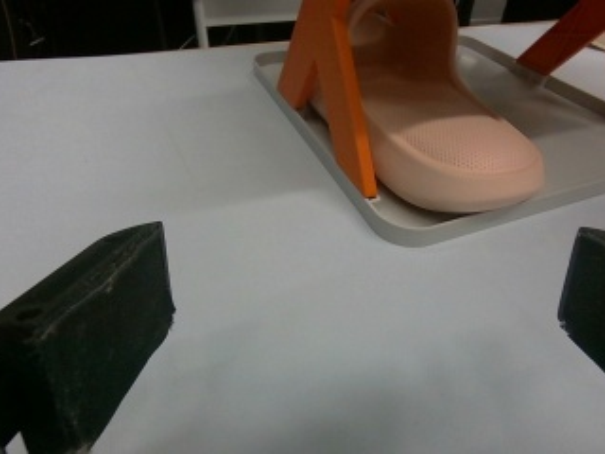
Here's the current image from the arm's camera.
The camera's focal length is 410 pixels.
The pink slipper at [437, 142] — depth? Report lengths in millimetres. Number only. 203
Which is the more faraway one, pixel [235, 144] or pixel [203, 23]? pixel [203, 23]
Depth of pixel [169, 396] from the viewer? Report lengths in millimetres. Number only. 145
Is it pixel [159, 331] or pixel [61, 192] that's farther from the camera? pixel [61, 192]
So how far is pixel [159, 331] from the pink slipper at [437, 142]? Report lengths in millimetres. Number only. 165
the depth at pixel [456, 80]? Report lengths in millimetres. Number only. 263
